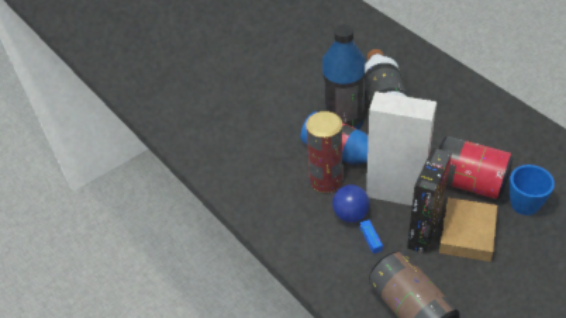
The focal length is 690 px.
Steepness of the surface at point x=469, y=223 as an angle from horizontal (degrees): 0
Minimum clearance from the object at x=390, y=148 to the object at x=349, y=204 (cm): 1.5
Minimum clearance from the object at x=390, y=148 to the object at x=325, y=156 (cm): 4.4
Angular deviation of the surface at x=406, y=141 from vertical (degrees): 0
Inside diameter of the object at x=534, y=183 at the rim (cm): 5.7
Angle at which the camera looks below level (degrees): 47
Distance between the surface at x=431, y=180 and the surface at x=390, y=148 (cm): 10.1
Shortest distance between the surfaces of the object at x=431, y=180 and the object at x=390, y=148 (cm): 0.9
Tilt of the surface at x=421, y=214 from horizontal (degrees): 90
